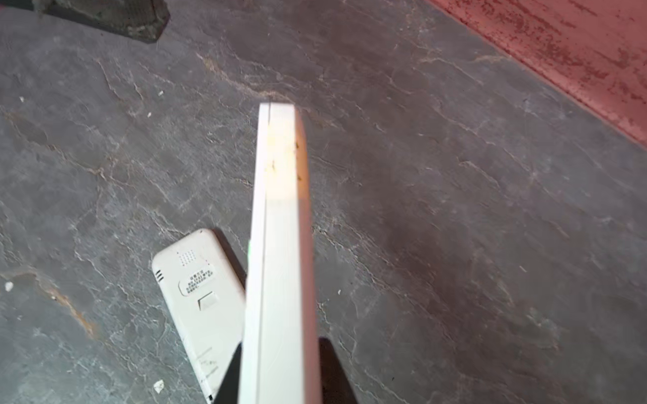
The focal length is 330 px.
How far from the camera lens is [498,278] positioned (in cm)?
31.1

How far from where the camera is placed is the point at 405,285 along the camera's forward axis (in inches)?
11.58

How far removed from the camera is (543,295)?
0.311m

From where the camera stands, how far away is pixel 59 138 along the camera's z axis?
0.295 meters

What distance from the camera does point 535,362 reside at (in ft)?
0.943

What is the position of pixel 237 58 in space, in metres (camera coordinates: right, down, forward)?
(-0.102, -0.159, 0.372)

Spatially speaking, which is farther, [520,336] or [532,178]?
[532,178]

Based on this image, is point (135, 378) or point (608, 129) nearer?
point (135, 378)

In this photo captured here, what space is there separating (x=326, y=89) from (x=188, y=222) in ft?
0.666

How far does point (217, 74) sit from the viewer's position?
357 millimetres

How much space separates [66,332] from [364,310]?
0.744 feet

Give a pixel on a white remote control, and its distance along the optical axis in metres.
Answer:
(279, 217), 0.084 metres

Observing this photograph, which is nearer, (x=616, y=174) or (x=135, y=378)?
(x=135, y=378)

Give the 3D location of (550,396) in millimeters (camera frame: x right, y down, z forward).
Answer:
(160, 129, 279)

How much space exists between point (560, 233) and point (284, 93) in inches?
11.42

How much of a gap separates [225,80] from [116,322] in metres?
0.246

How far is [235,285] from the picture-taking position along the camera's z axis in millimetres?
255

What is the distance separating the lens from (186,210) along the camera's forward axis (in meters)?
0.288
